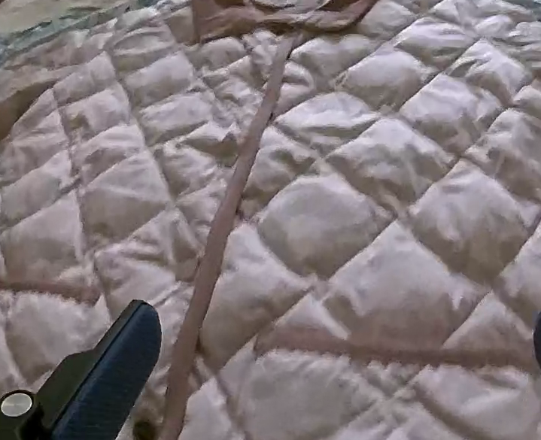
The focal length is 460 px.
How far does the spot at pixel <127, 274> lie from the point of view of this shot? (in cm) 27.4 centimetres.
How far does the camera sit from the spot at pixel <143, 338>? (in cm) 10.9 centimetres.
In this picture, how far from the camera is the spot at pixel <92, 186>? (in cm) 33.7 centimetres.
